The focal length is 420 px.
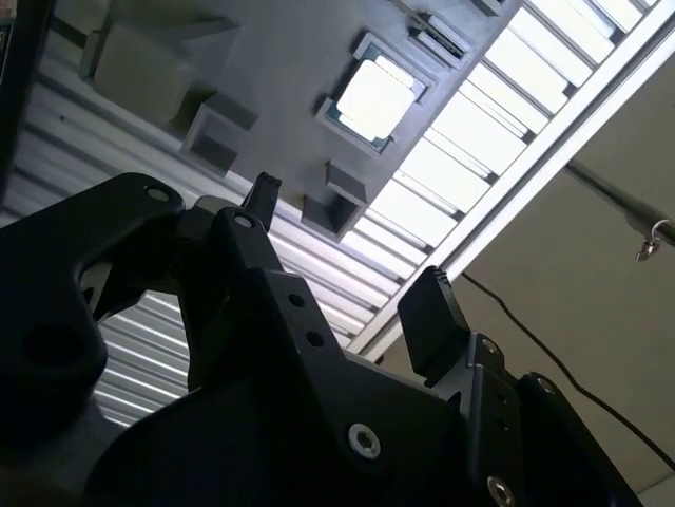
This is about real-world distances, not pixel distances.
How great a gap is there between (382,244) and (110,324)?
0.28 m

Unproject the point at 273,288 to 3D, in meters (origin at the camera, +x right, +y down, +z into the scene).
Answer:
(-0.013, 0.007, 0.083)

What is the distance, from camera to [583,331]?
1480mm

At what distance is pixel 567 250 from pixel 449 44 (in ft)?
4.09

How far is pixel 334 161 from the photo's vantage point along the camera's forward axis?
31.4cm

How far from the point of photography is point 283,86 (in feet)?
0.94

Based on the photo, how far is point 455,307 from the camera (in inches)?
5.36

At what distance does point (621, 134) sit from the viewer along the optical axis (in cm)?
114.6

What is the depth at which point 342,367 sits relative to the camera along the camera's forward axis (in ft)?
0.24

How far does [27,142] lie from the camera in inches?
12.20

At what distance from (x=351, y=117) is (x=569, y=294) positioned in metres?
1.37

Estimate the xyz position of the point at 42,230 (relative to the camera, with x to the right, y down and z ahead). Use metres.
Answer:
(-0.051, -0.004, 0.072)

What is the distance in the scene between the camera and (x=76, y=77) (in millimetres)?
287

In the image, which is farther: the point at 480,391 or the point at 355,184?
the point at 355,184

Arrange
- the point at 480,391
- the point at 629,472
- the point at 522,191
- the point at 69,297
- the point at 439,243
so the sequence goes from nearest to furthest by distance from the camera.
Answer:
the point at 69,297 < the point at 480,391 < the point at 522,191 < the point at 439,243 < the point at 629,472

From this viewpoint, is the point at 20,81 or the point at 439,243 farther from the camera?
the point at 439,243

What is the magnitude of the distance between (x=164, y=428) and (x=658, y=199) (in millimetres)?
1557

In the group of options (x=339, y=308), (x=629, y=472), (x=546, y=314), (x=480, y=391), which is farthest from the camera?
(x=629, y=472)

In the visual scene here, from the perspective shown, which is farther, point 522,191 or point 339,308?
point 339,308

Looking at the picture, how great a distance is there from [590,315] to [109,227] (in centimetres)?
166.1

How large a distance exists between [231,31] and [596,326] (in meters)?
1.62

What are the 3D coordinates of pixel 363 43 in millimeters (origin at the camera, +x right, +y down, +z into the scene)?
(17, -133, 264)

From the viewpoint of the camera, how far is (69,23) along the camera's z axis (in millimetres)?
270
